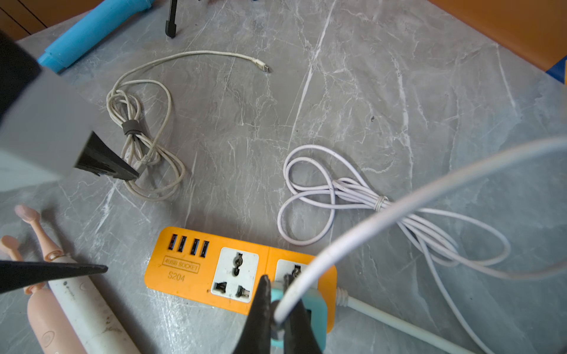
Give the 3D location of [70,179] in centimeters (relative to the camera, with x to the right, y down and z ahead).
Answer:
(-26.5, 0.8, 25.4)

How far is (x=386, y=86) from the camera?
0.866ft

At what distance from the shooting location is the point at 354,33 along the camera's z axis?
12.24 inches

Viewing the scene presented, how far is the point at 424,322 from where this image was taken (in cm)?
16.4

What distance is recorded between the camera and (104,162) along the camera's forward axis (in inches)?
6.39

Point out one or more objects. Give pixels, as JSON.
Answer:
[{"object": "cream cable", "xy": [147, 147]}, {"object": "lilac cable", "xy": [322, 192]}]

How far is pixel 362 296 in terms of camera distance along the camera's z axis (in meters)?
0.175

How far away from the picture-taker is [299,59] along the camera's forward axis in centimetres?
29.9

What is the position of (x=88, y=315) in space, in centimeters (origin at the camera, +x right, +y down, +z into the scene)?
(-16.4, 11.6, 17.3)

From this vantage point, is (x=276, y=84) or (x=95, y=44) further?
(x=95, y=44)

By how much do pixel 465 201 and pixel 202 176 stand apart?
0.280 m

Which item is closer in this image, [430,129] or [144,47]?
[430,129]

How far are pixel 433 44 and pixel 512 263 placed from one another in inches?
10.67

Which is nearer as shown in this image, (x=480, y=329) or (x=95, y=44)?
(x=480, y=329)

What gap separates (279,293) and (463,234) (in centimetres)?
19.7

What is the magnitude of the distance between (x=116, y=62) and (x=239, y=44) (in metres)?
0.214

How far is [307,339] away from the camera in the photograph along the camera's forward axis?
0.198ft

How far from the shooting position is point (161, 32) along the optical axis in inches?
14.10
